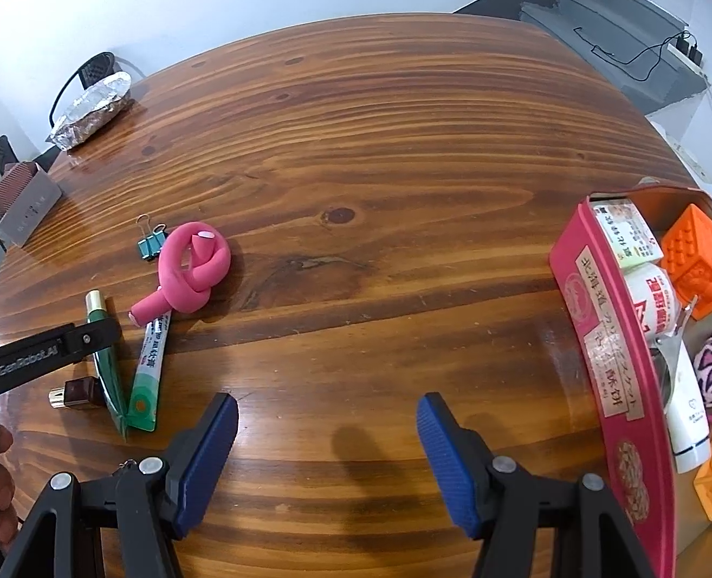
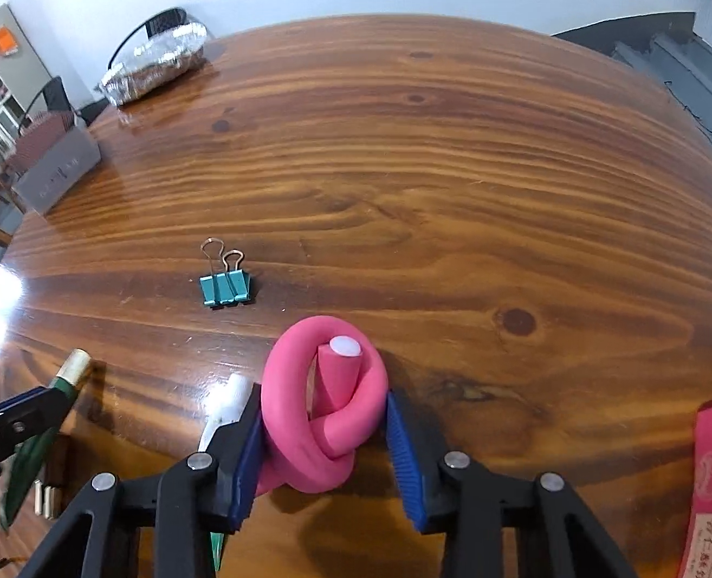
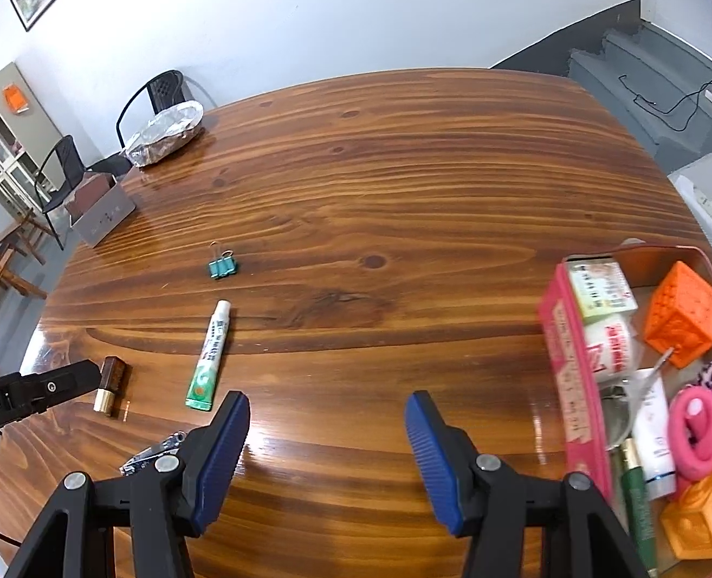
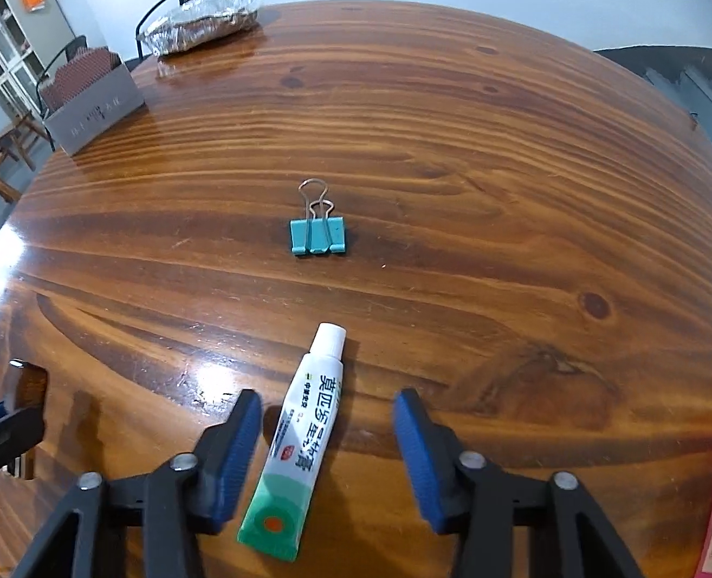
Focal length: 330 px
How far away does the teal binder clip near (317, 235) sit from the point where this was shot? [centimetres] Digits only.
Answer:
15.5
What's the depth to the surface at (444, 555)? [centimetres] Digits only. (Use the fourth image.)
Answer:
9.5
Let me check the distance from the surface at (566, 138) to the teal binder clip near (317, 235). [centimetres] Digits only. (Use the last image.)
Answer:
21.5
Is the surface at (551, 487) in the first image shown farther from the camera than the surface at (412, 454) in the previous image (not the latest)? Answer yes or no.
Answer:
no
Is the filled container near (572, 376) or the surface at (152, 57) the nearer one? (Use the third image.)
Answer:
filled container near (572, 376)
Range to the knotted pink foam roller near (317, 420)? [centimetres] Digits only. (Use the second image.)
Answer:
9.8
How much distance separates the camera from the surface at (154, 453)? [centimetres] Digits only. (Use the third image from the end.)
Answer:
13.0
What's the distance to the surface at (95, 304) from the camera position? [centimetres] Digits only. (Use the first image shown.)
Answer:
19.8
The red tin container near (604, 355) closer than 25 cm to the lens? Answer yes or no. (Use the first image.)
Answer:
yes
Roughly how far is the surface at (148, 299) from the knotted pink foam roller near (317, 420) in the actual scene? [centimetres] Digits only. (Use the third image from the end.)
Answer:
14.3
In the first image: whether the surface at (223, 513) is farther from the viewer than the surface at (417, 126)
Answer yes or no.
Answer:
no
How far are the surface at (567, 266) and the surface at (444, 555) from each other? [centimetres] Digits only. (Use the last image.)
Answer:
15.0
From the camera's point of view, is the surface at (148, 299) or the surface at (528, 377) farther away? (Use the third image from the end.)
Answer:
surface at (148, 299)
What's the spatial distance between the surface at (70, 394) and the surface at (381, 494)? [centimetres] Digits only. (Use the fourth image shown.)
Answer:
17.2
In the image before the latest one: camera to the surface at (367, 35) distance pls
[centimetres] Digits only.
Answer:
135.9
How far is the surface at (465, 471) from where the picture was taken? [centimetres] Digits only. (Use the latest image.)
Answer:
7.1
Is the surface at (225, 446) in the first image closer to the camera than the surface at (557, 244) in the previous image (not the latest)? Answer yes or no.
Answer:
yes
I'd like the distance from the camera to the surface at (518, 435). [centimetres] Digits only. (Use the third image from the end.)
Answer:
12.3
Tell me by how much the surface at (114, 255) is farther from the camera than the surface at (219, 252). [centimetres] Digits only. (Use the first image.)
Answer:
3.9
